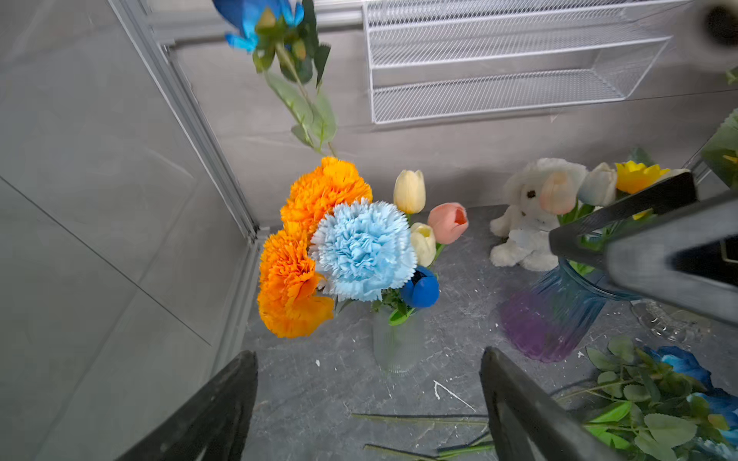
If the picture were rotated 90 degrees to the right, would the plush dog at (x=547, y=191) sit below or above the dark blue tulip at (x=419, y=292)? Answer: below
Suppose a sound pulse were emitted from the camera. Which would it hit later, the plush dog at (x=547, y=191) or the blue bloom at (x=362, y=253)? Answer: the plush dog
Which way, right or left in the image, would the blue bloom at (x=362, y=253) be shoved if the plush dog at (x=547, y=191) were pushed straight into it? Answer: left
If a fog effect that thickens with distance were added to this image, which of the blue bloom at (x=362, y=253) or the plush dog at (x=547, y=191) would stay more clearly visible? Answer: the blue bloom
Taking image rows numbered from the bottom, is the row of the plush dog at (x=547, y=191) minus the row of the dark blue tulip at (x=419, y=292) negative or positive? Answer: positive
